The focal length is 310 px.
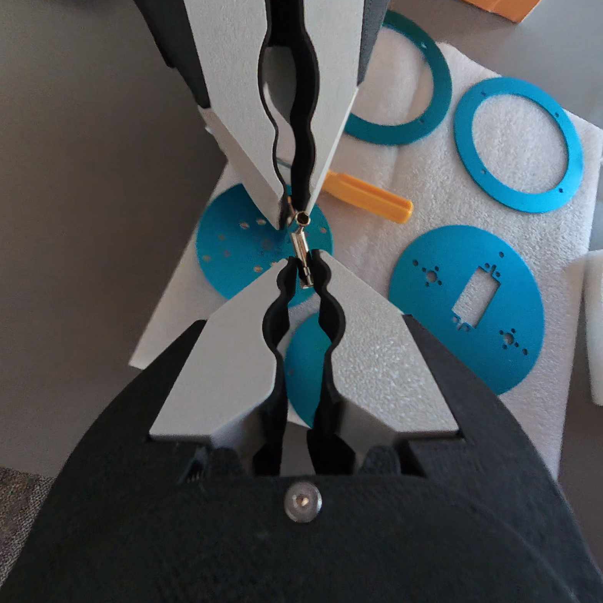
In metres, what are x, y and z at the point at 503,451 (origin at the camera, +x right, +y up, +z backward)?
(0.039, -0.029, -0.062)

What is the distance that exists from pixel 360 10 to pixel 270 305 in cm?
11.2

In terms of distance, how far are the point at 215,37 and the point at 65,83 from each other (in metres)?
0.163

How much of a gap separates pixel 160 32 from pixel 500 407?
0.444 feet

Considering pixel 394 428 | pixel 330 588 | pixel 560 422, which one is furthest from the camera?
pixel 560 422

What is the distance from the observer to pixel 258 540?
0.048 meters

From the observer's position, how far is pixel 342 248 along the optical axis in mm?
205

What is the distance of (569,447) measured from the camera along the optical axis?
0.218m

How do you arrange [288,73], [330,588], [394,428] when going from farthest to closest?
1. [288,73]
2. [394,428]
3. [330,588]

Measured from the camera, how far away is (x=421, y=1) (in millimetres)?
249

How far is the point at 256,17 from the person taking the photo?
0.095m

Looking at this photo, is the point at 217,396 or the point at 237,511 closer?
the point at 237,511

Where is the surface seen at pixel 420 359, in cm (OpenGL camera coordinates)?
(3.1, -1.5, -8.1)

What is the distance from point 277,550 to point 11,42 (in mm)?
300

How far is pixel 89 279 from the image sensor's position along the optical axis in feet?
0.588

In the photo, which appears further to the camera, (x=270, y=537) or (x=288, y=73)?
(x=288, y=73)

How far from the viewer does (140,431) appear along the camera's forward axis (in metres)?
0.067

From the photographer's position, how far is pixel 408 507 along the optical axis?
5.1 centimetres

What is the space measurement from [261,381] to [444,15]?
34.5cm

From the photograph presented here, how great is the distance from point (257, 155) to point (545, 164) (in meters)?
0.255

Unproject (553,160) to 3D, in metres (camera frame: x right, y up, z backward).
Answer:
(0.208, 0.117, -0.245)

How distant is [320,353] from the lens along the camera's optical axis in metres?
0.191

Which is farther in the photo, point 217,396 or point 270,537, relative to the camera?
point 217,396
